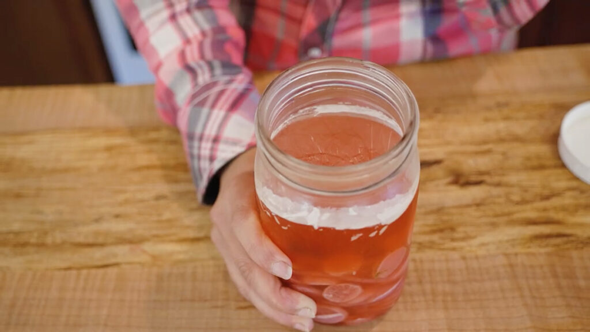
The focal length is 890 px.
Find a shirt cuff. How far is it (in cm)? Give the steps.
Location: (218, 129)
Endpoints: (199, 199), (233, 77)
Size in pixels = √((233 - 199)² + (199 - 77)²) = 127 px
Physical size ≈ 9.1 cm
Depth = focal length · physical size / size in pixels = 890 · 9.1 / 127 = 63.8 cm
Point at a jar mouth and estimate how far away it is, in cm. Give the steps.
Location: (320, 72)
Endpoints: (254, 121), (418, 111)
Size in pixels = √((418 - 254)² + (121 - 111)²) = 164 px
Physical size ≈ 8.8 cm
Depth = focal length · physical size / size in pixels = 890 · 8.8 / 164 = 47.8 cm
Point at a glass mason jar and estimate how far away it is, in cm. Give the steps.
Location: (339, 189)
Endpoints: (329, 60), (351, 322)
Size in pixels = √((351 - 329)² + (322 - 60)²) = 263 px
Physical size ≈ 14.8 cm
Depth = focal length · physical size / size in pixels = 890 · 14.8 / 263 = 50.1 cm
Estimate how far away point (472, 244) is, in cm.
59.3
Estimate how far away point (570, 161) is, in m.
0.627
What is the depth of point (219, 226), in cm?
58.7
